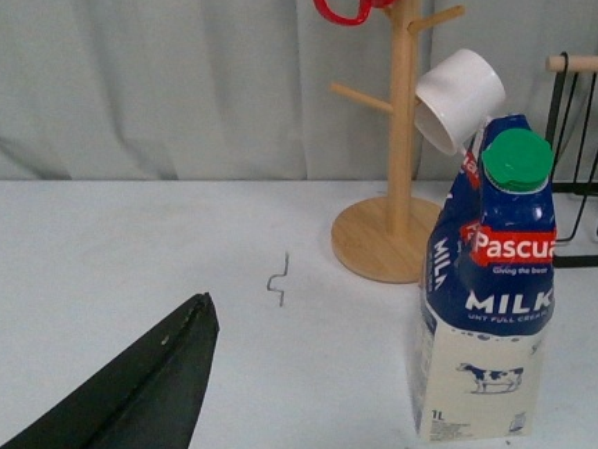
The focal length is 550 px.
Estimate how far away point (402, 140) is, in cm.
46.8
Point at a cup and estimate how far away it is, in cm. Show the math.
Location: (460, 92)
Endpoints: (421, 133), (488, 65)
Apparent size = sqrt((488 - 421)^2 + (133 - 65)^2) = 95 px
True size ≈ 8.2 cm
Depth = focal length * true size / apparent size = 550 * 8.2 / 95 = 47.5 cm
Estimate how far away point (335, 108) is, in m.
0.56
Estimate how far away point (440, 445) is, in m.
0.36
